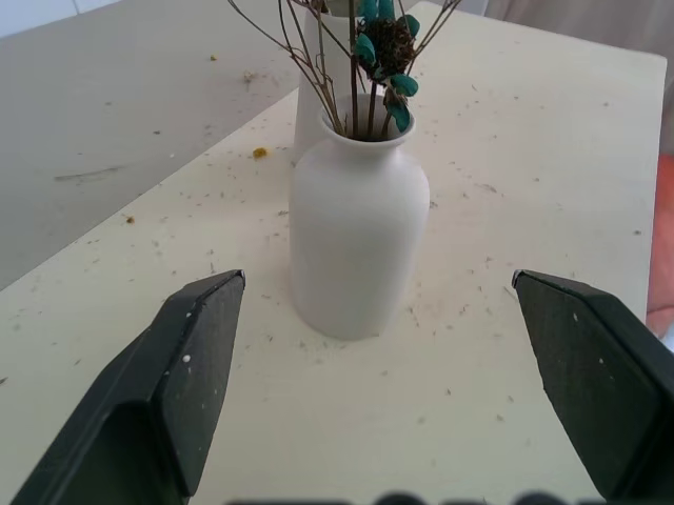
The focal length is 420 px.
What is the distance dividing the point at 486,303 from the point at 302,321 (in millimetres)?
129

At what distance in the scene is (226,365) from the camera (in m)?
0.088

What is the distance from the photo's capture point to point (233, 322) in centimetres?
9.4

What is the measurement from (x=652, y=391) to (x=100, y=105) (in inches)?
20.16

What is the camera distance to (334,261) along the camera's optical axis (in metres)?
0.214

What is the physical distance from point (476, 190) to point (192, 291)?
0.341 m

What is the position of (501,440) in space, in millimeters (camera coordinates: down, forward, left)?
(104, 230, -91)

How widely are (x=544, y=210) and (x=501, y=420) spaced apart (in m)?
0.205

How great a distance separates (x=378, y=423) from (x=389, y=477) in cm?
2.8

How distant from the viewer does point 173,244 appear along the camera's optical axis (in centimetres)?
31.4

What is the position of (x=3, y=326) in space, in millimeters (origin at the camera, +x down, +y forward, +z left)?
(46, 260, 212)

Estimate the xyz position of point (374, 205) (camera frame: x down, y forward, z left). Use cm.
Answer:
(-2.2, 19.2, -1.7)

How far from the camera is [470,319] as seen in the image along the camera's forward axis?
283 millimetres

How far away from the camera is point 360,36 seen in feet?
0.552

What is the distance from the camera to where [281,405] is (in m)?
0.238

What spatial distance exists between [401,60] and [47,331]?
262 millimetres

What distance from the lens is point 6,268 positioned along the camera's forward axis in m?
0.291

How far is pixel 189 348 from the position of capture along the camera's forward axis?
68 millimetres

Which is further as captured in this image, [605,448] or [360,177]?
[360,177]

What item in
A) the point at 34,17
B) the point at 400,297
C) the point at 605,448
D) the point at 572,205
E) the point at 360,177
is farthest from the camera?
the point at 34,17

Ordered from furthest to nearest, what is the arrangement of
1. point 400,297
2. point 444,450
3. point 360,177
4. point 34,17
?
point 34,17
point 400,297
point 444,450
point 360,177

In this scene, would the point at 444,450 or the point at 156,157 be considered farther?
the point at 156,157

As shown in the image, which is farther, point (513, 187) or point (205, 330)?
point (513, 187)
